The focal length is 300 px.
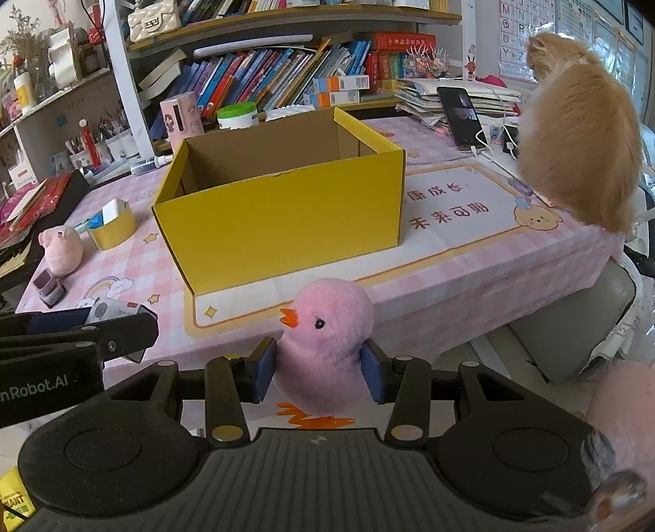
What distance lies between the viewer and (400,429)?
5.8cm

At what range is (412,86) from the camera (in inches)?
24.74

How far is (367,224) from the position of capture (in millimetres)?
317

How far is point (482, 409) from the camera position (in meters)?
0.061

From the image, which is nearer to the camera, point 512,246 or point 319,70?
point 512,246

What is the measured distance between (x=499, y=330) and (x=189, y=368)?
45.77 inches

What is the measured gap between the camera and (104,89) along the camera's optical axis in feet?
2.304

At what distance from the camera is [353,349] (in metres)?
0.127

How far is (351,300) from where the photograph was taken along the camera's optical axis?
5.18 inches

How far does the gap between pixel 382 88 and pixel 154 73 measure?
2.166 feet

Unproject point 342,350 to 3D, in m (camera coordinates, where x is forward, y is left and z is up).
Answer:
(0.124, -0.011, -0.033)

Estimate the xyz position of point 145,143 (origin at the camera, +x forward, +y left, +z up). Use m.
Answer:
(0.638, 0.429, 0.325)

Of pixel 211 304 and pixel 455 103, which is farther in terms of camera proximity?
pixel 455 103

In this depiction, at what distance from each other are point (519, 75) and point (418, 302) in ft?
4.972

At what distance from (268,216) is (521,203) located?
40.0 centimetres

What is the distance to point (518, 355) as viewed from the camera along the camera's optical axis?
956 mm

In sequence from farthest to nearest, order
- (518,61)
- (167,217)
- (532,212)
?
(518,61), (532,212), (167,217)
